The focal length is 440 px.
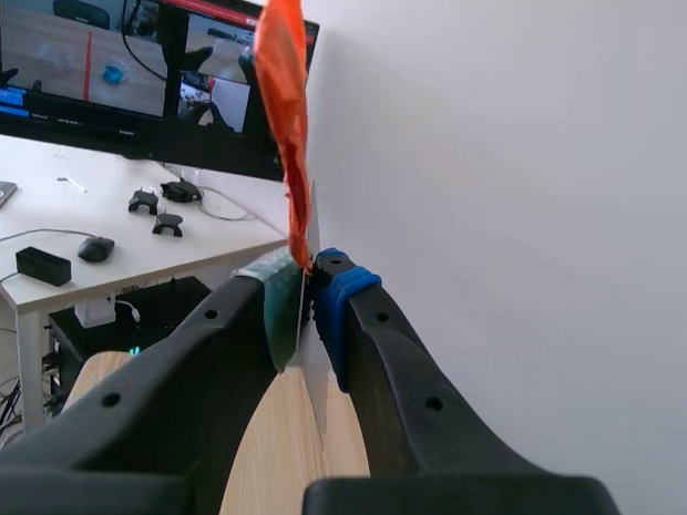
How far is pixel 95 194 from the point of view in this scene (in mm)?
1236

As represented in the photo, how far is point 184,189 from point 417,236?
31.53 inches

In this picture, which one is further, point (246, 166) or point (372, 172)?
point (246, 166)

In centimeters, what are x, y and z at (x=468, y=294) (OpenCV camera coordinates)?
(23.7, 7.0, 82.1)

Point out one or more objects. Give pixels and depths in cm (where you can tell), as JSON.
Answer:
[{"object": "monitor", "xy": [113, 74], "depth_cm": 90.1}, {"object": "thin metal plate", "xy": [315, 368]}]

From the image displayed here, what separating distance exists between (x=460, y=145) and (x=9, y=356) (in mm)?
1677

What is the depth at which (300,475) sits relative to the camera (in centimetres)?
65.6

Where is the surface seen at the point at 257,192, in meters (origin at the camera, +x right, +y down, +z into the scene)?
(-0.273, -0.209, 1.389)

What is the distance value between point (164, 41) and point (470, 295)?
0.816m

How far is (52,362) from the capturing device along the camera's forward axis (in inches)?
45.71

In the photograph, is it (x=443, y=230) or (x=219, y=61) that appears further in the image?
(x=219, y=61)

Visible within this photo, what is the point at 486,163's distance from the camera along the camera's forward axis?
744mm

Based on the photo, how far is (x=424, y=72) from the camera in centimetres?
81.6

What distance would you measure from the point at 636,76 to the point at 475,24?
0.921ft

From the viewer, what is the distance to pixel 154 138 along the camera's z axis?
99.4 centimetres

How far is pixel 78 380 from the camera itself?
0.697 m

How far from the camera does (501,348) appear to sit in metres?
0.783

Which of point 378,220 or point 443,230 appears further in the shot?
point 378,220
